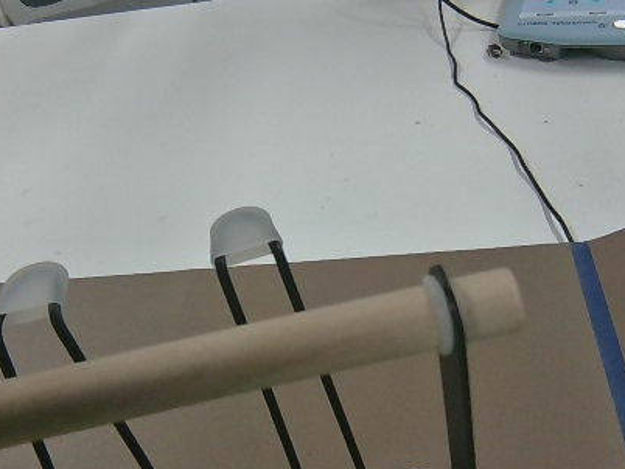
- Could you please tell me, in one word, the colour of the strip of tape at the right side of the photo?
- Blue
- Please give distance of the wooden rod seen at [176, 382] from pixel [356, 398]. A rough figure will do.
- About 21 cm
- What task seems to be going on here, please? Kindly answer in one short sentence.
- A rod seems to be being placed on or taken off a rack with black prongs, though a single photo doesn't make it certain.
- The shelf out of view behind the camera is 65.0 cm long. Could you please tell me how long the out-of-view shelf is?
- 65.0 cm long
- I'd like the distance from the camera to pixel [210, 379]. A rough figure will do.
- About 15 cm
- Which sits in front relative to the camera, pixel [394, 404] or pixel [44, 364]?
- Pixel [394, 404]
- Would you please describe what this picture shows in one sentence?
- A light tan rod lies across black rack-like prongs, some with translucent caps, over a brown surface, with a white surface, a black cable and part of a light blue device behind.
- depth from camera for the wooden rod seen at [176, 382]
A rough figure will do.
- About 15 cm
